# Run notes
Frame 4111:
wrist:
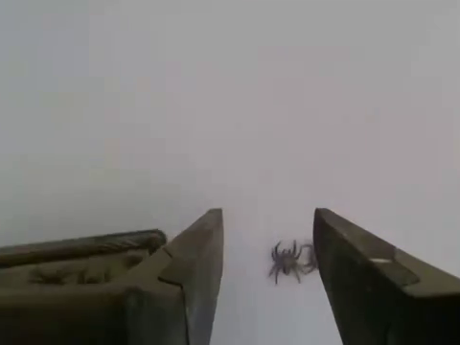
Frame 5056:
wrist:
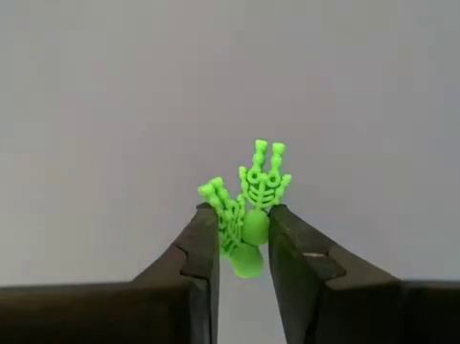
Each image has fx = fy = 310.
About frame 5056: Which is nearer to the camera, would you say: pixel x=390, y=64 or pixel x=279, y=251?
pixel x=279, y=251

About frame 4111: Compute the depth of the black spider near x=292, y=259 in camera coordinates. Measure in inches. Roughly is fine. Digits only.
9

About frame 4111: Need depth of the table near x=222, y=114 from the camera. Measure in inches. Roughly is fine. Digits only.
10

